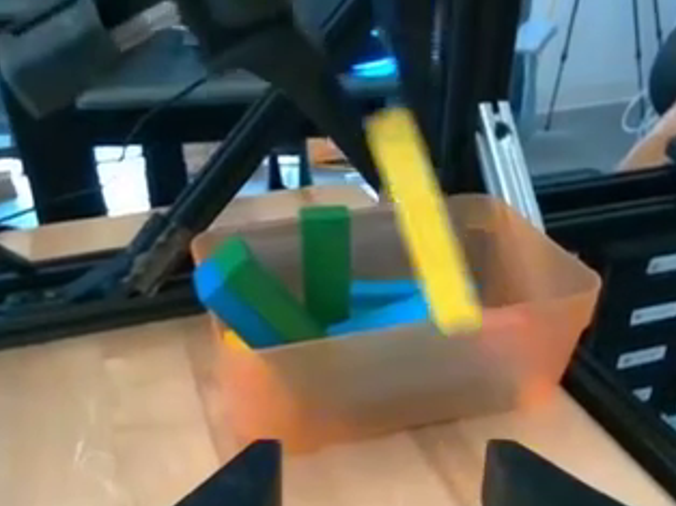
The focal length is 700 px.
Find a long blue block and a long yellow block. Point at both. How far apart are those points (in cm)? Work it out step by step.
Long blue block: pixel (218, 298), depth ≈ 31.3 cm
Long yellow block: pixel (390, 130), depth ≈ 22.3 cm
Gap in the image plane ≈ 8.0 cm
Depth gap = 31.3 - 22.3 = 9.0 cm
Distance = √(gap in the image plane² + depth gap²) = √(8.0² + 9.0²) = 12.0 cm
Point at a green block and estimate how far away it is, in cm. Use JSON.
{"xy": [324, 218], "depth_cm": 34.2}
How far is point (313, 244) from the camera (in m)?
0.35
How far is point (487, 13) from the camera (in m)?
0.39
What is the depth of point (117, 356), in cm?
41.0
